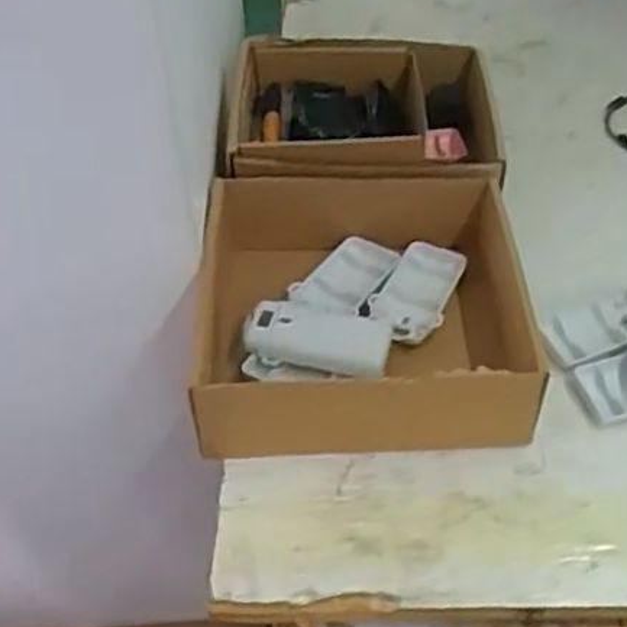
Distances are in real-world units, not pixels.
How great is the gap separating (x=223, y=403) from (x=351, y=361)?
9.1 centimetres

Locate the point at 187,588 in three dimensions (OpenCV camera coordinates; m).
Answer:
(-0.115, 0.256, 0.839)

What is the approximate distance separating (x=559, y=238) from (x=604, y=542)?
25.4 centimetres

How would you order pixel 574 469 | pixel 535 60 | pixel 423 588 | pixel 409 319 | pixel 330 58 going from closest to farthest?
1. pixel 423 588
2. pixel 574 469
3. pixel 409 319
4. pixel 330 58
5. pixel 535 60

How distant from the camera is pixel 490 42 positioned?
86.2cm

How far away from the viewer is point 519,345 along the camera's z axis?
0.495 m

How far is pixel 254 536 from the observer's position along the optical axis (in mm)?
496

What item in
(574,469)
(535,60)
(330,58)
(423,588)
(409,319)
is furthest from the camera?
(535,60)

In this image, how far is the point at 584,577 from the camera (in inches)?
18.62

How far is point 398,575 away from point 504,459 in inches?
3.99

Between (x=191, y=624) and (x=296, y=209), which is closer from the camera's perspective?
(x=296, y=209)

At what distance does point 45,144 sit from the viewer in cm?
40.7

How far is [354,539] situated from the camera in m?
0.494

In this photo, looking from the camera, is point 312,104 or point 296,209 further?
point 312,104

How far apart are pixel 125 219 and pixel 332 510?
0.652 feet

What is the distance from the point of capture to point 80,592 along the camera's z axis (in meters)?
0.817

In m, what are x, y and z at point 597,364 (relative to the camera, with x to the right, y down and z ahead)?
(0.186, 0.033, 0.556)

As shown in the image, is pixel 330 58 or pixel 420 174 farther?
pixel 330 58

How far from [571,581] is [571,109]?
45.8cm

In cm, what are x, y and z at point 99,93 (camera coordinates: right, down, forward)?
(-8.9, -9.2, 37.6)

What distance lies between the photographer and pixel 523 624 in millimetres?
468

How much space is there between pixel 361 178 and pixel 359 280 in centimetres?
7.2

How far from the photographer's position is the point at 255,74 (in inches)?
28.79
